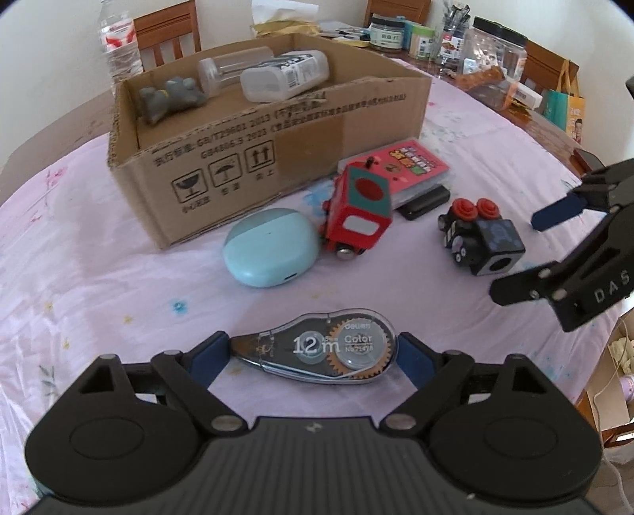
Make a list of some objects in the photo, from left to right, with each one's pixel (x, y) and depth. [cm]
- gray toy figure: [178, 94], 25.9 cm
- cardboard box: [186, 176], 15.4 cm
- clear plastic bottle: [216, 73], 27.4 cm
- clear plastic bottle: [283, 77], 24.7 cm
- red toy train car: [358, 211], 14.4 cm
- clear plastic jar: [386, 33], 45.2 cm
- red card box: [411, 170], 20.9 cm
- clear plastic jar: [422, 41], 44.1 cm
- clear plastic jar: [448, 50], 43.1 cm
- black toy train: [477, 236], 17.0 cm

